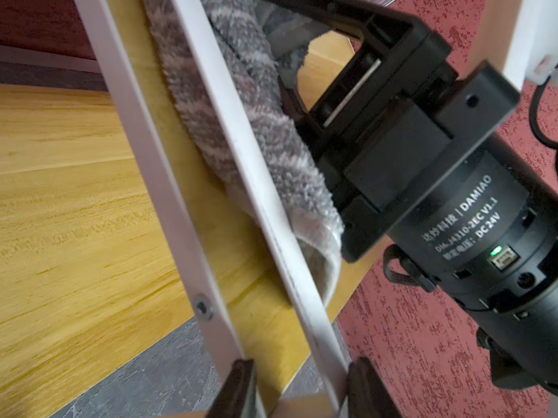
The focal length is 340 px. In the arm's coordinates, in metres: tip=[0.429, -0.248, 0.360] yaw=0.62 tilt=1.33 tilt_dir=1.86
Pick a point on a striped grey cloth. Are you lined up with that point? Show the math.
Striped grey cloth: at (235, 54)
Going straight down, the gripper lands at: (302, 374)
Gap right in the picture ~ -0.052 m
Gap up in the picture ~ 0.072 m
Picture right, in the arm's axes = (cos(yaw), sin(yaw)) = (cos(0.62), sin(0.62)) = (0.814, 0.581)
Picture up, in the arm's axes = (-sin(yaw), cos(yaw)) = (-0.581, 0.814)
Move = gap right * picture right + gap up * picture up = -0.052 * (0.814, 0.581) + 0.072 * (-0.581, 0.814) = (-0.084, 0.028) m
New position = tip + move = (0.429, -0.248) + (-0.084, 0.028) = (0.345, -0.220) m
Length of the move = sqrt((-0.084)**2 + 0.028**2) = 0.089 m
Lined up (within 0.02 m)? 0.089 >= 0.02, so no
